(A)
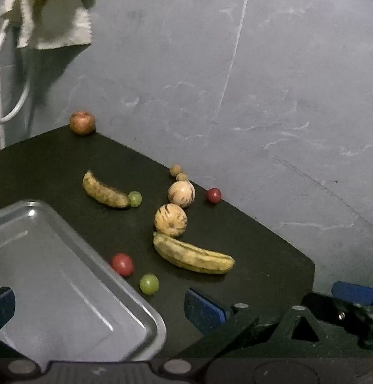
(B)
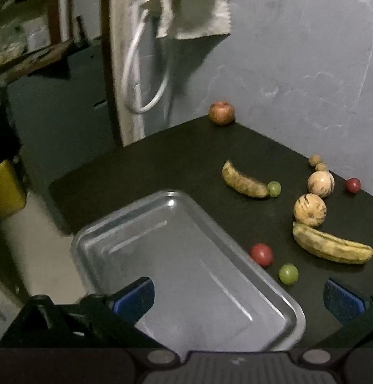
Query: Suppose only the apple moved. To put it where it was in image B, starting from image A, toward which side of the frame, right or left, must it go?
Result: right
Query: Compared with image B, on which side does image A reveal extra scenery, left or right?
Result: right
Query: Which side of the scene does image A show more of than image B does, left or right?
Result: right
